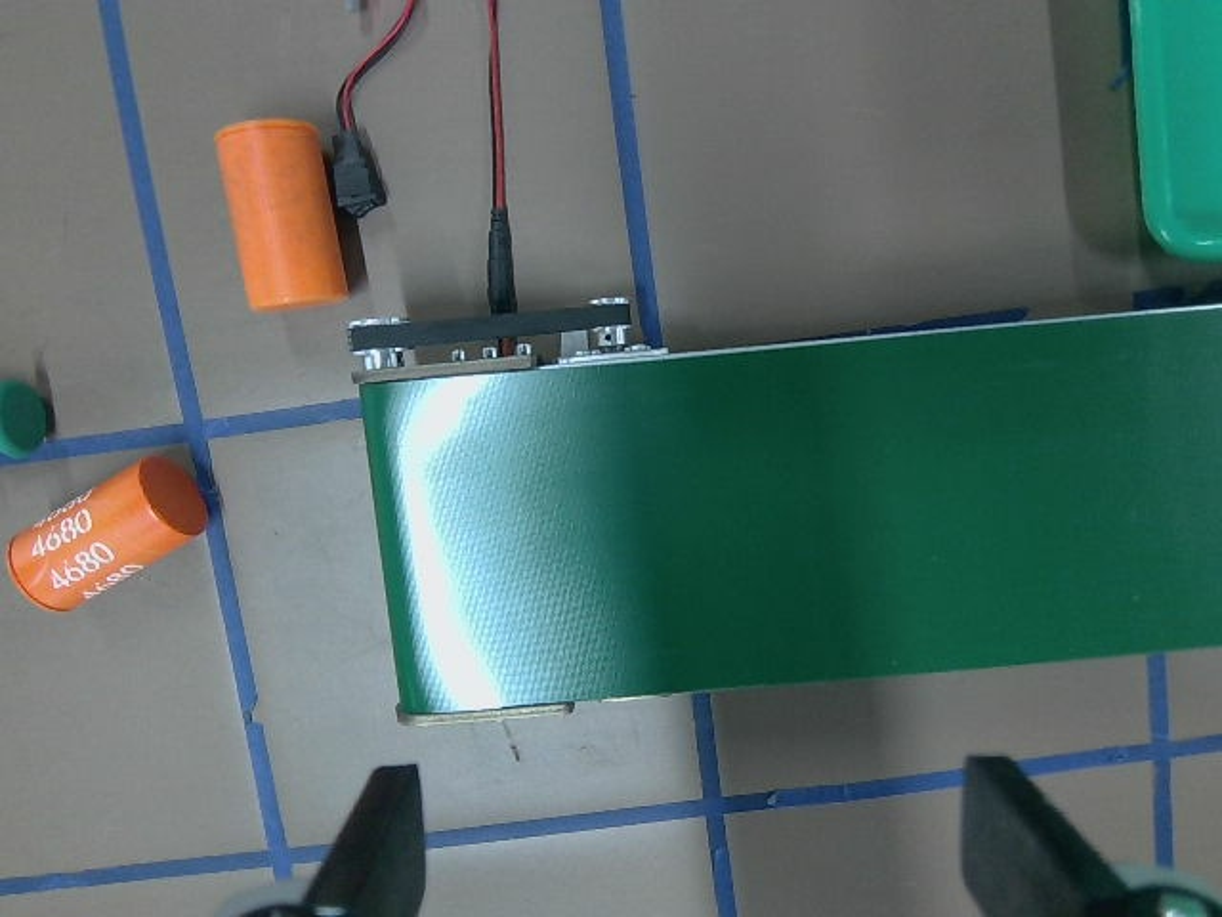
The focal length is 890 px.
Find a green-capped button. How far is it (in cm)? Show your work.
Location: (23, 411)
Edges: (23, 384), (23, 457)
Span in pixels = 457 - 384 = 73 px
Real span ≈ 3.6 cm
Depth = focal length × real span / span in pixels = 890 × 3.6 / 73 = 43.9 cm
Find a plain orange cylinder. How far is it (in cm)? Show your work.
Location: (273, 172)
Edges: (263, 120), (298, 306)
Span in pixels = √((298 - 263)² + (306 - 120)²) = 189 px
Real span ≈ 8.2 cm
Depth = focal length × real span / span in pixels = 890 × 8.2 / 189 = 38.6 cm
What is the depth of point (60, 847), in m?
0.490
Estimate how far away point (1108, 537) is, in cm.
37.9
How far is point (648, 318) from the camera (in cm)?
44.2
